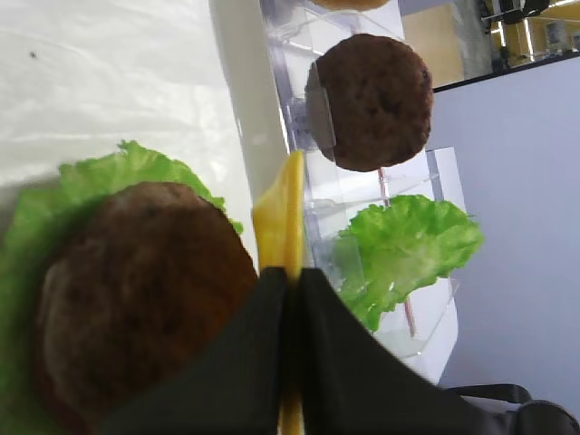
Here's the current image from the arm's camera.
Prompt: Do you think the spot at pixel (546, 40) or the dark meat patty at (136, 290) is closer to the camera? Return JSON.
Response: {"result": "dark meat patty at (136, 290)"}

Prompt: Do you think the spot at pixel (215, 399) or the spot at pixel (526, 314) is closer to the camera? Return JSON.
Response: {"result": "spot at pixel (215, 399)"}

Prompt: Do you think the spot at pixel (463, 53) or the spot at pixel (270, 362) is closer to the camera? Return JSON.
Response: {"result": "spot at pixel (270, 362)"}

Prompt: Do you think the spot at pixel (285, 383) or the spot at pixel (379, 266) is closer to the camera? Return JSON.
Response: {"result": "spot at pixel (285, 383)"}

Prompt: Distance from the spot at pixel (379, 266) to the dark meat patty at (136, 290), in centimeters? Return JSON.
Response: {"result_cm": 21.7}

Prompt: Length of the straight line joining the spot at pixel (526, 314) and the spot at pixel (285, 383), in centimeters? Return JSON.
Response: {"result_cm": 213.2}

